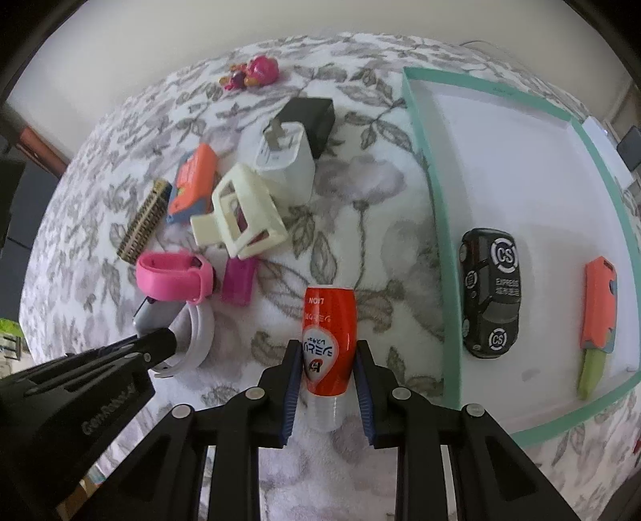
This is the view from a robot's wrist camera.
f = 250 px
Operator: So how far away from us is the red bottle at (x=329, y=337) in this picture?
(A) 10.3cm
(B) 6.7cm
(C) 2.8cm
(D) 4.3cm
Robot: A
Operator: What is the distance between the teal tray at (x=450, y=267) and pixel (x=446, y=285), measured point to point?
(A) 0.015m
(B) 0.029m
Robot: A
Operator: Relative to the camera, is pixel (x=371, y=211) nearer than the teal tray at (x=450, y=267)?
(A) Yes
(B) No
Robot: B
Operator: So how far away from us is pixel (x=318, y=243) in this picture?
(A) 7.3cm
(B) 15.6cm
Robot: B
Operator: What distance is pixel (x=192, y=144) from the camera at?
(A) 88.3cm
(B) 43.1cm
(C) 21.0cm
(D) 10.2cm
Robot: C
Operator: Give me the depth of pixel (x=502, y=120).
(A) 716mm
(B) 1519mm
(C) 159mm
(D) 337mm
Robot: C
